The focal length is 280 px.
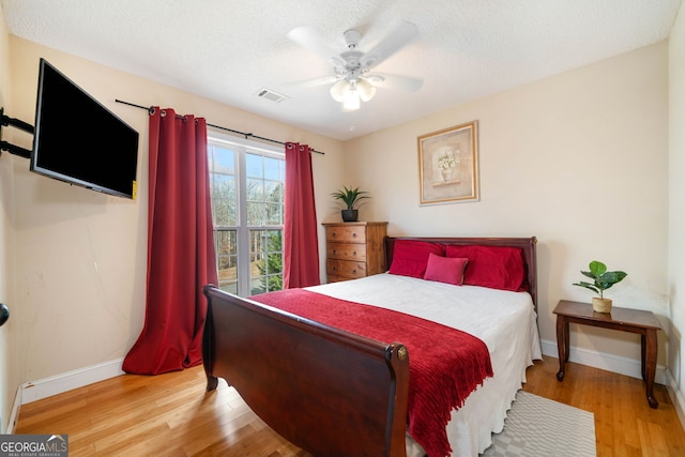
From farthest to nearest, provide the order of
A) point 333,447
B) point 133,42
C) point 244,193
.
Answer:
point 244,193
point 133,42
point 333,447

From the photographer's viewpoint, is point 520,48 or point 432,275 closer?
point 520,48

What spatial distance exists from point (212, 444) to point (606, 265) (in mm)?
3084

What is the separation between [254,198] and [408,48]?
7.34ft

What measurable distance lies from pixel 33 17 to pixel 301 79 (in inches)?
69.0

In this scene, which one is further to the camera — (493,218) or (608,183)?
(493,218)

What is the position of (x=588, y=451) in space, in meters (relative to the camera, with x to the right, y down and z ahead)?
(1.28, 1.16, 1.47)

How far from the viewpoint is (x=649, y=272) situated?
2.14m

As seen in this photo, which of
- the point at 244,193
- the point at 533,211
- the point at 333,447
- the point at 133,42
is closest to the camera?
the point at 333,447

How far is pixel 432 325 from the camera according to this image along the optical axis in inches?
63.0

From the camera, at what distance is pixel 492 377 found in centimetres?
150

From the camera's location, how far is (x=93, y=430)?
1.68 meters

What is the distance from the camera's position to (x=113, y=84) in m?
2.33

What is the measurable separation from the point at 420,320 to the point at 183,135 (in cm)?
262

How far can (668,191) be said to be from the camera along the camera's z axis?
6.73 ft

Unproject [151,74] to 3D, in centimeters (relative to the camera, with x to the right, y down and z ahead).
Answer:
(-164, -132, 242)

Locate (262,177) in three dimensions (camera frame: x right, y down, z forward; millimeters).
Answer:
(-982, -633, 3469)

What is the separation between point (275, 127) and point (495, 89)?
8.01 ft

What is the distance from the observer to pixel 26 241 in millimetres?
1957

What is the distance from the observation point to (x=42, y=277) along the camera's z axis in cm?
201

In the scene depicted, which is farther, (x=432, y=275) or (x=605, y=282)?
(x=432, y=275)

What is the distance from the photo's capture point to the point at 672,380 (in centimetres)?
192

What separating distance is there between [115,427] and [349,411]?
1607 mm
